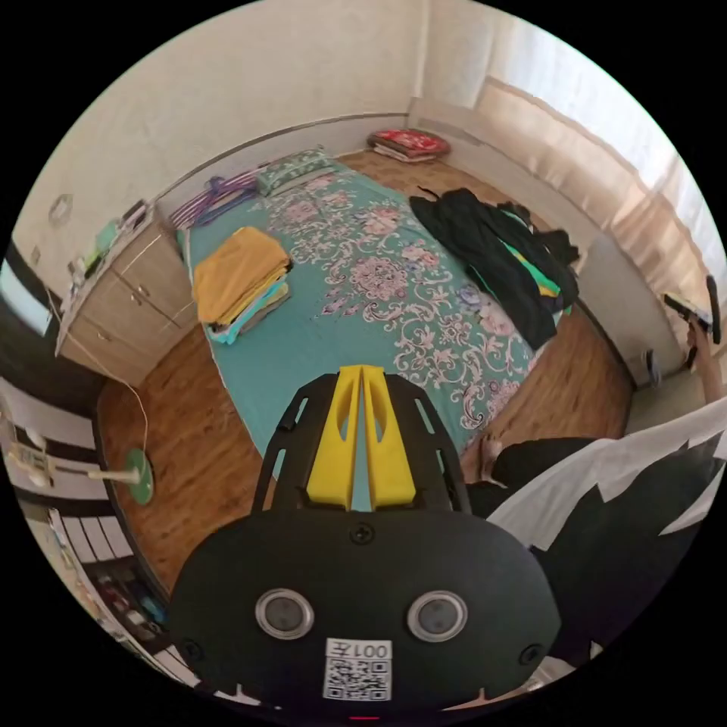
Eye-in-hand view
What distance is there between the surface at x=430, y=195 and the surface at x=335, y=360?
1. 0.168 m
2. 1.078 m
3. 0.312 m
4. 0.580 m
2
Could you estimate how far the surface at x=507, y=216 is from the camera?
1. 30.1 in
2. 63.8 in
1
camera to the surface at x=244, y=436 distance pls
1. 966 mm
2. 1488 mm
1
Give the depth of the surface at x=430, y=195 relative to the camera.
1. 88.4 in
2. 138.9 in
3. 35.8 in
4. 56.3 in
3
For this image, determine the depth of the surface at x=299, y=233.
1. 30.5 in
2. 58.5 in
1
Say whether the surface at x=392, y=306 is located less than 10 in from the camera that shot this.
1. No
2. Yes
1
